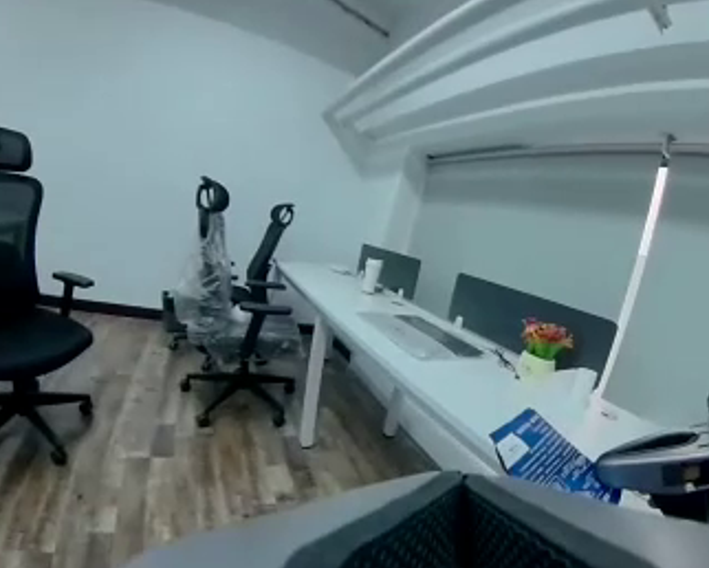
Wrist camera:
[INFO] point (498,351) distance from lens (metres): 1.15
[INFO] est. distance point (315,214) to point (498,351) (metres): 2.32
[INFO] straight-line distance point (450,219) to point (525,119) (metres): 0.85
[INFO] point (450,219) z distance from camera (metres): 2.17
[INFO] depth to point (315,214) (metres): 3.11
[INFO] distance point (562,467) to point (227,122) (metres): 3.16
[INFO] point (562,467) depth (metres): 0.21
